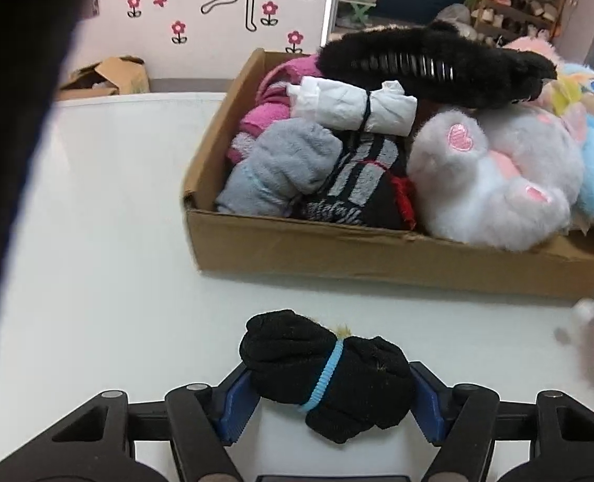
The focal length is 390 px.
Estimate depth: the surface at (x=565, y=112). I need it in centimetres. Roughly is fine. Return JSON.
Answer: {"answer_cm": 21}
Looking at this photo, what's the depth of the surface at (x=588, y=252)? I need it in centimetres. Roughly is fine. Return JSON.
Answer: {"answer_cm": 23}
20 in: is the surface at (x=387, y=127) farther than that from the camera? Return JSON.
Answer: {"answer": false}
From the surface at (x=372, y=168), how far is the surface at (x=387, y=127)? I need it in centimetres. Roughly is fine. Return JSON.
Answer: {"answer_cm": 3}
